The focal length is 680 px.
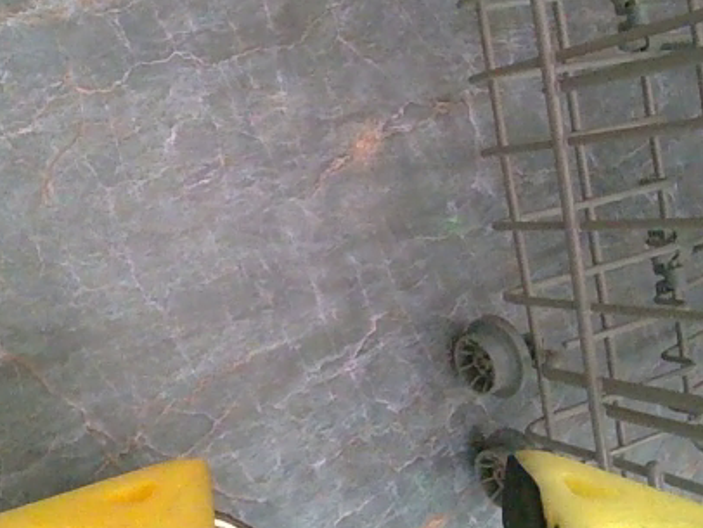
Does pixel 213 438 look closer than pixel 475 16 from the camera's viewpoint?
Yes

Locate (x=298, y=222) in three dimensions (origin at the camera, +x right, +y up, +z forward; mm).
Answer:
(-21, 16, 265)

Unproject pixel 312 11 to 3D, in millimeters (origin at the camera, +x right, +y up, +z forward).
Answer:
(-16, 101, 267)

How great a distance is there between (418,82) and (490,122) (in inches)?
1.77

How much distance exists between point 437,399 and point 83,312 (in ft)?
0.508

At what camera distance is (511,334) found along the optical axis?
283 mm

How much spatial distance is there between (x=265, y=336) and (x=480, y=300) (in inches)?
4.29

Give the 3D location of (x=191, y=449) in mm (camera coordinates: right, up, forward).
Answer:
(-57, -66, 244)

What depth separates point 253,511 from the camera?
25.8 centimetres

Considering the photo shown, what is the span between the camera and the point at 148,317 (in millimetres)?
235

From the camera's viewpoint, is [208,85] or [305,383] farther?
[305,383]

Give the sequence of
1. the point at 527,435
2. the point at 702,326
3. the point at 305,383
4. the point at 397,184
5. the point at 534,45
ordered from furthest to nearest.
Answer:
the point at 702,326 → the point at 534,45 → the point at 527,435 → the point at 397,184 → the point at 305,383

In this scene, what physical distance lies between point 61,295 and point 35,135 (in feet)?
0.170

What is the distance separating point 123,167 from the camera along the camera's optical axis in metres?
0.230

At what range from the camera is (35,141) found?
21.5cm

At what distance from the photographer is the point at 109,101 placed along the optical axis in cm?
22.7

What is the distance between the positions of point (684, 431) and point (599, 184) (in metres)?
0.169

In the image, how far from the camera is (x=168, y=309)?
0.239 metres

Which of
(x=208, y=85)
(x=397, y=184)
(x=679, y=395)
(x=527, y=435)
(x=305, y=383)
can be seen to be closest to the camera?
(x=679, y=395)

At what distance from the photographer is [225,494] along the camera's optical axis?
0.825ft

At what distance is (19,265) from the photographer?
213 millimetres

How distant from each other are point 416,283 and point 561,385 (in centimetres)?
10.5

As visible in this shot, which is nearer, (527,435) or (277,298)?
(277,298)
